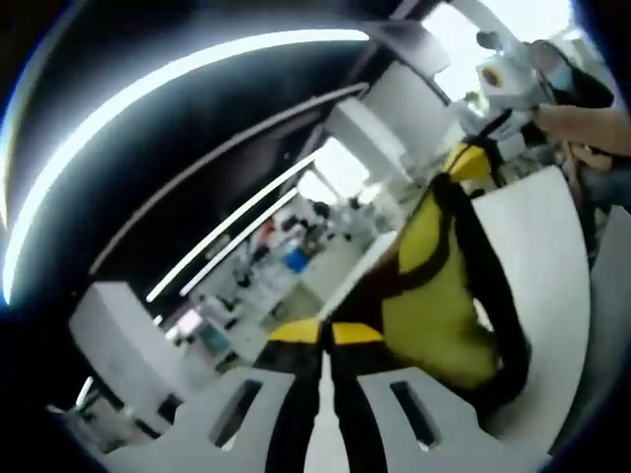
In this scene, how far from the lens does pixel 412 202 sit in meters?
3.898

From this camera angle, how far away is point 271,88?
2.535 m

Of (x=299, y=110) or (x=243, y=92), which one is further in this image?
(x=299, y=110)

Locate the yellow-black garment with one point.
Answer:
[434, 296]

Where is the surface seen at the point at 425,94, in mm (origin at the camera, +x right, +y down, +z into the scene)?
(2226, -2969, 3453)

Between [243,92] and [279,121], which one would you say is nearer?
[243,92]

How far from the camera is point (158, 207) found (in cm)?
231.6

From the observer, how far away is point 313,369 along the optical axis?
0.065 m

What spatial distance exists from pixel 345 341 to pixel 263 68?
10.019 feet

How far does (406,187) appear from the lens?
394.6 cm

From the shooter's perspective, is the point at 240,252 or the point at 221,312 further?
the point at 240,252

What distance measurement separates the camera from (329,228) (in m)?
2.987

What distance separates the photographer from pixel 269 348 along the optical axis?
0.080 meters

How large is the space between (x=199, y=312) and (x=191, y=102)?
4.127 meters

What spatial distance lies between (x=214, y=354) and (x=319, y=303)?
4.856 feet

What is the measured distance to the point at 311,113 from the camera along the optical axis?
387.5 centimetres

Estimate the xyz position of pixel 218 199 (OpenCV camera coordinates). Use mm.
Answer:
(-2060, -615, 3754)

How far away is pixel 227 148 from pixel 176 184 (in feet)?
2.771
